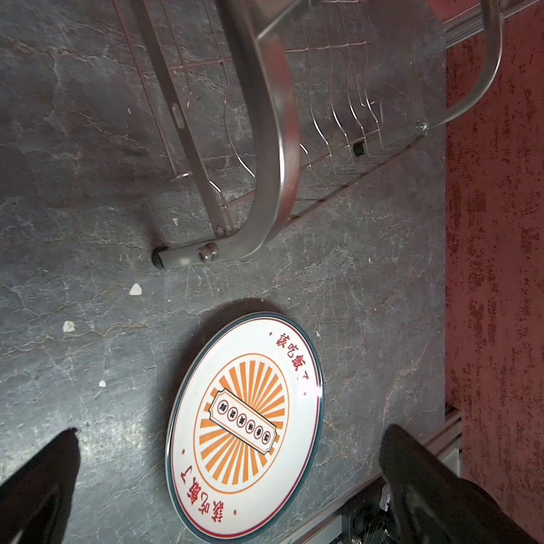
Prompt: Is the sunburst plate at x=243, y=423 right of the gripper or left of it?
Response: right

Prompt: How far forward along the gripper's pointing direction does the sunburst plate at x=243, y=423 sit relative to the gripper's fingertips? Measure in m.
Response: 0.127

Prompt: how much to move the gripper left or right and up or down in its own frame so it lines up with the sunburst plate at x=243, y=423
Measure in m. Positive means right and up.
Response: 0.012, -0.154

